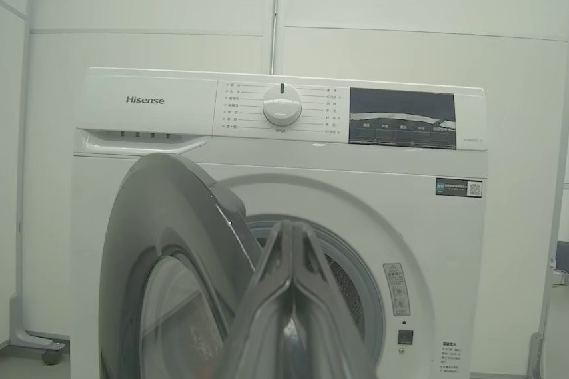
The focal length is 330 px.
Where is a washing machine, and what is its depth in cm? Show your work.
Position in the image: (349, 155)
Edge pixels: (72, 243), (481, 250)
Size in pixels = √((481 − 72)² + (250 − 243)²) = 409 px
Physical size ≈ 56.4 cm
Distance = focal length × physical size / size in pixels = 330 × 56.4 / 409 = 45.5 cm
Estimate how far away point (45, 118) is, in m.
1.069
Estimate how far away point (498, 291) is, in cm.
102.9
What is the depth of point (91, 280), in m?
0.453
